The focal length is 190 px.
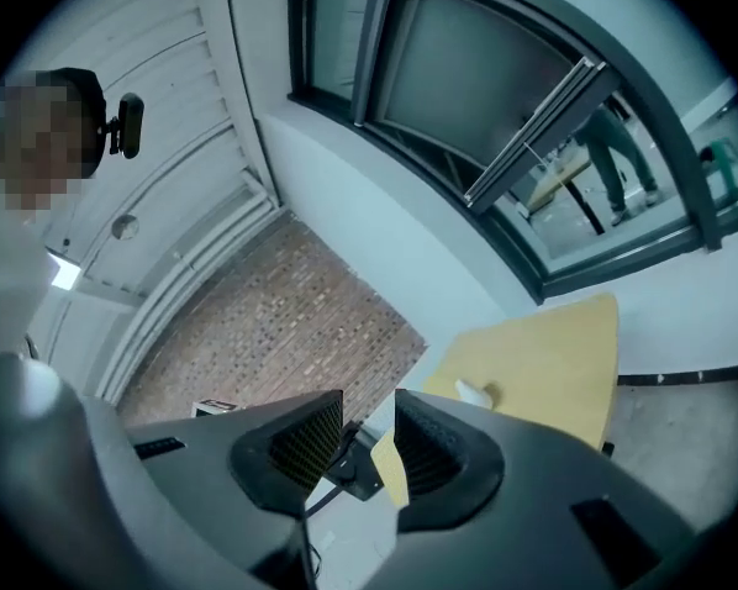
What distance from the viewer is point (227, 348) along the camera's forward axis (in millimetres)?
1422

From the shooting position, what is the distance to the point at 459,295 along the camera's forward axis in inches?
37.28

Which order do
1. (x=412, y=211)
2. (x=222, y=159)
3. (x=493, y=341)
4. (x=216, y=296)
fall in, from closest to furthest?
(x=493, y=341), (x=412, y=211), (x=222, y=159), (x=216, y=296)

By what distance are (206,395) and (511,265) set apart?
251.9 centimetres

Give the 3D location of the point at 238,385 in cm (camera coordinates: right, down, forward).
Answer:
(-116.2, 81.5, 136.7)

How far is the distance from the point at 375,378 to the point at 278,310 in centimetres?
107.6

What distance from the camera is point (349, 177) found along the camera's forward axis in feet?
2.895

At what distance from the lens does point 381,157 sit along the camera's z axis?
869 millimetres

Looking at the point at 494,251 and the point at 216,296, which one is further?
the point at 216,296

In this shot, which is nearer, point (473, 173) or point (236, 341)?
point (473, 173)

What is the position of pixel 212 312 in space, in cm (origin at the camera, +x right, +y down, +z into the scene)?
(-148.9, 17.0, 146.4)

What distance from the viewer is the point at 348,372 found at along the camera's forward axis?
1.570m

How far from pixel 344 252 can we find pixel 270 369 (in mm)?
1240

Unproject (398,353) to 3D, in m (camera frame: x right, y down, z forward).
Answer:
(0.269, 0.541, 1.669)

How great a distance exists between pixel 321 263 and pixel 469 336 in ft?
4.782

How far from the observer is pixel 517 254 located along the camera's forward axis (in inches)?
32.65

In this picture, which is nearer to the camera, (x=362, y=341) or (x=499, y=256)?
(x=499, y=256)

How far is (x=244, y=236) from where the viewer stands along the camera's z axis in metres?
1.552

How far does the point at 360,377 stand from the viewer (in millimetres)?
1576

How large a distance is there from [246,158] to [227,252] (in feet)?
2.947

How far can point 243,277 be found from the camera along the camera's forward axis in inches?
63.07

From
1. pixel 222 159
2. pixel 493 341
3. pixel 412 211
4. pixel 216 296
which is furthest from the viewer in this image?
pixel 216 296

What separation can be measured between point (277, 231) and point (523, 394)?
7.009 ft
